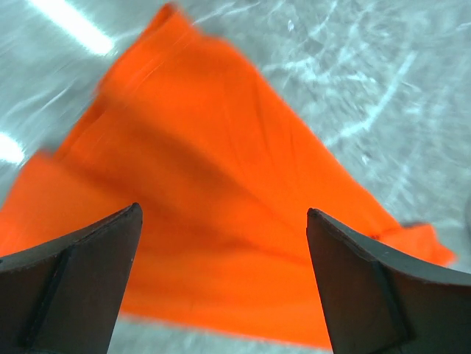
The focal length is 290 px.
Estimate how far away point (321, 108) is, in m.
0.28
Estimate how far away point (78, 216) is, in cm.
20.4
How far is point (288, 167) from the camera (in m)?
0.28
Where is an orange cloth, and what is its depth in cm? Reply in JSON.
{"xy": [185, 134], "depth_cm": 22.5}
